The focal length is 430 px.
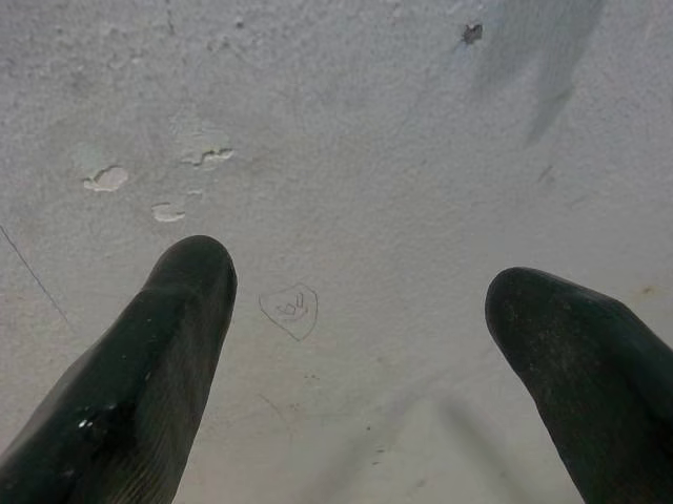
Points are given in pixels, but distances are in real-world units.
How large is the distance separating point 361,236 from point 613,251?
0.151 meters

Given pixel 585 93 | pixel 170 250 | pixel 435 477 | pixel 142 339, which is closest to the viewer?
pixel 142 339

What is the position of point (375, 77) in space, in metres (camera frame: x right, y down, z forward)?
(0.013, -0.061, 0.150)

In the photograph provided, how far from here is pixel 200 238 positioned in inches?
3.95

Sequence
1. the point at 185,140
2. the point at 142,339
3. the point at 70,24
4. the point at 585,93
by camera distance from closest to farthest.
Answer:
the point at 142,339
the point at 70,24
the point at 185,140
the point at 585,93

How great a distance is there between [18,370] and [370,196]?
0.180m

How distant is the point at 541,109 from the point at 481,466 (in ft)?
1.032

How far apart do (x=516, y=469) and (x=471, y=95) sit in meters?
0.359

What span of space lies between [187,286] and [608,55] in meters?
0.179

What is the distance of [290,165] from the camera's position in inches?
6.44

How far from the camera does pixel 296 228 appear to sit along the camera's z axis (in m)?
0.182

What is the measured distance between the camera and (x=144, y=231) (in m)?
0.167

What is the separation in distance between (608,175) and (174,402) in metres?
0.216

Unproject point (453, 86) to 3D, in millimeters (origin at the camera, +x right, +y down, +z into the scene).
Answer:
(43, -61, 159)

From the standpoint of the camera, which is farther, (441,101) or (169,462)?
(441,101)

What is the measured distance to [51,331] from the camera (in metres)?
0.185

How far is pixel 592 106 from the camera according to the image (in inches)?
6.99

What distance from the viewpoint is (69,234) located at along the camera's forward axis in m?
0.160

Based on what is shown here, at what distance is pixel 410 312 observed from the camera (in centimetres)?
23.1

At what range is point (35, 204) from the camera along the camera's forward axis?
0.150 metres

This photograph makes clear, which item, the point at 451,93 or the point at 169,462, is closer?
the point at 169,462

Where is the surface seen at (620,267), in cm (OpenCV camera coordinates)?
(16.5, 1.0, 24.7)

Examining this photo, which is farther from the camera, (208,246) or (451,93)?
(451,93)
